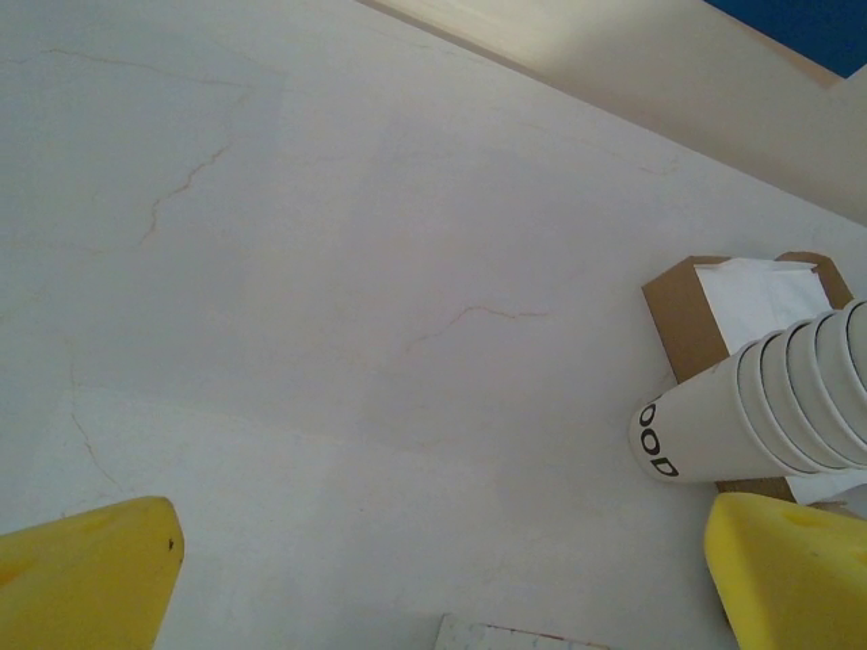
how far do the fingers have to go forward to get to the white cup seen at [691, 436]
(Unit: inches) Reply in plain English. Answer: The forward offset of the white cup seen at [691, 436] from the gripper's fingertips along the gripper's axis is 8.5 in.
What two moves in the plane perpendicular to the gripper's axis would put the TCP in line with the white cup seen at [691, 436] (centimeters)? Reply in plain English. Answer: To line the gripper up with the white cup seen at [691, 436] in its own frame, it should move 16.8 cm right and 14.7 cm down.
